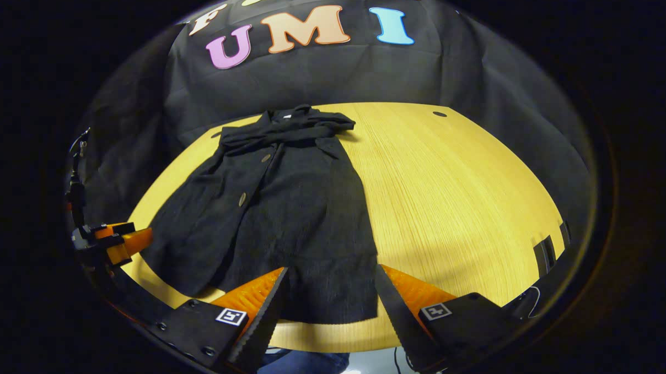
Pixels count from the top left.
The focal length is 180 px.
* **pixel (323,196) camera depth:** 9.6 inches
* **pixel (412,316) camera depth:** 2.5 inches
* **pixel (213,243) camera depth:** 7.5 inches
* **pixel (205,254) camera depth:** 6.9 inches
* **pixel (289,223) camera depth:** 8.3 inches
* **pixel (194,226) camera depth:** 8.4 inches
